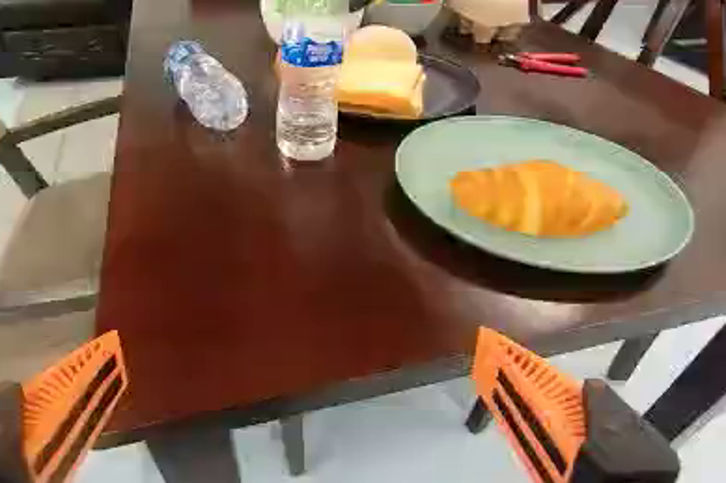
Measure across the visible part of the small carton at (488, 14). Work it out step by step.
Physical size ≈ 11.4 cm
Endpoints: (458, 14), (529, 14)
Apparent size = 529 - 458 = 71 px
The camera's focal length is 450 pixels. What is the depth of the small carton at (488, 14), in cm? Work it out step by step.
Distance = focal length * physical size / apparent size = 450 * 11.4 / 71 = 72.3 cm
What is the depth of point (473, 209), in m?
0.390
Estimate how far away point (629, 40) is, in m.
2.979
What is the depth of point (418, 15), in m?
0.727
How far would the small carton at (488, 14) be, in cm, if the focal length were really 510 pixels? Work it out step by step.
Distance = focal length * physical size / apparent size = 510 * 11.4 / 71 = 81.9 cm
